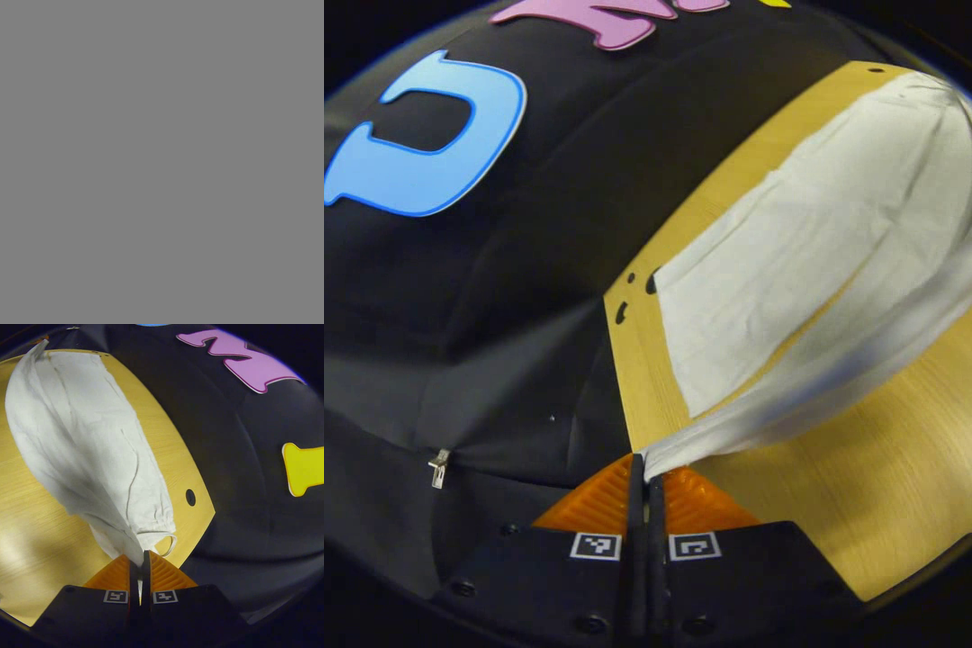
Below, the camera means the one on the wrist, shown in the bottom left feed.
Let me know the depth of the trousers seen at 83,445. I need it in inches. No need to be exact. approx. 9 in
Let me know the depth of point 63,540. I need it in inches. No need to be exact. approx. 6 in
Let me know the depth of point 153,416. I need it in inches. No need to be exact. approx. 17 in
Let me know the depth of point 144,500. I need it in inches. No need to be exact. approx. 11 in
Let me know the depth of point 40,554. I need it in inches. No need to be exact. approx. 5 in
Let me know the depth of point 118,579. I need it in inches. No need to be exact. approx. 3 in
